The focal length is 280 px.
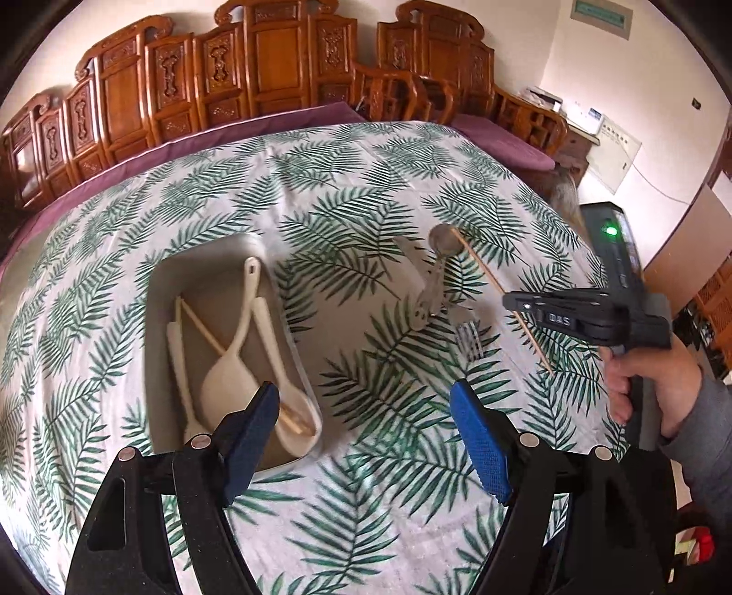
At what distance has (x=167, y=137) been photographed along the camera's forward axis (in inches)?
31.86

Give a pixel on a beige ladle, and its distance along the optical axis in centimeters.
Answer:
(231, 380), 19.8 centimeters

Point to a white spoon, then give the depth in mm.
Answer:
(272, 349), 233 mm

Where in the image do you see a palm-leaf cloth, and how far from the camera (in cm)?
(366, 192), 39.2 cm

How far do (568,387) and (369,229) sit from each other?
303 mm

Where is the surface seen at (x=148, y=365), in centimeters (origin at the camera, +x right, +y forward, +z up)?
(-16.7, 16.7, -4.2)

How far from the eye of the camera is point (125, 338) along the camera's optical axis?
0.225 meters

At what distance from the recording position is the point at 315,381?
229 mm

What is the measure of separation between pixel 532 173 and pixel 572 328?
110.4cm

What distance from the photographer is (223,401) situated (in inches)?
7.52

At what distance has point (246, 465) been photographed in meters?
0.077

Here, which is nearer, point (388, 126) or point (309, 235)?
point (309, 235)

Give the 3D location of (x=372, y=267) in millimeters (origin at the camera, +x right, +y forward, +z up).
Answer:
(7, 306, 48)

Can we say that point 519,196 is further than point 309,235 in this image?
Yes

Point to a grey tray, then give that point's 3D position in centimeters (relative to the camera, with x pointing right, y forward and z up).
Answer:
(160, 293), at (-20.0, 22.2, 1.8)

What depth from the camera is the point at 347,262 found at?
1.011 feet

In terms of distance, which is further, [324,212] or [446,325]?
[324,212]

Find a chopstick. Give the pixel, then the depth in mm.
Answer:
(489, 274), 317 mm

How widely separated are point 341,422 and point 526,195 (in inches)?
21.04

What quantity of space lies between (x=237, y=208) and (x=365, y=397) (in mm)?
313

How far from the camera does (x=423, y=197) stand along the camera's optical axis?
40.1 cm

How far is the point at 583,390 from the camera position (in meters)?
0.238
